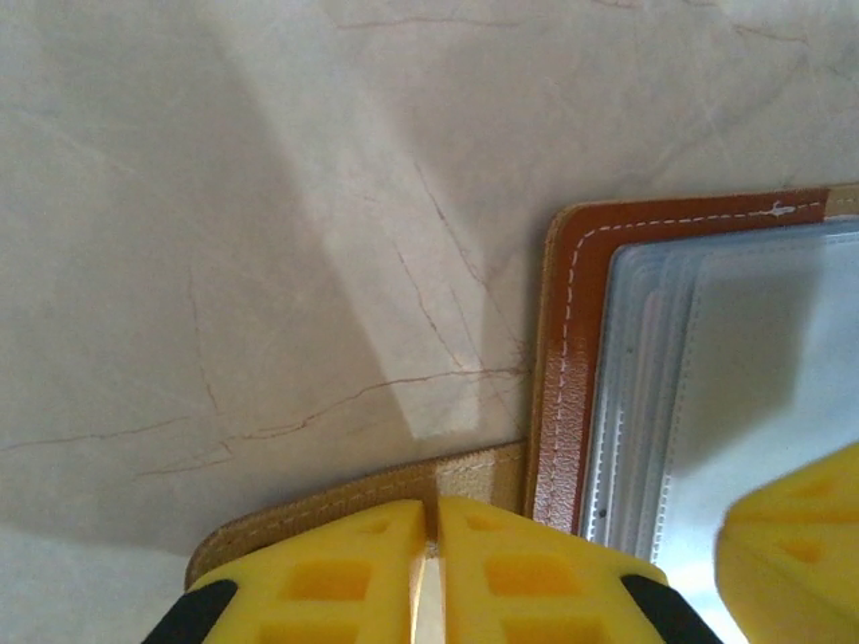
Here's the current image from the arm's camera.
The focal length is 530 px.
1. Is the gripper currently to the right of the card holder at (565, 362), so that it must move left? (Y/N)
N
2. How far does the hand need to go straight ahead to be even with the card holder at (565, 362)? [mm]
6 mm
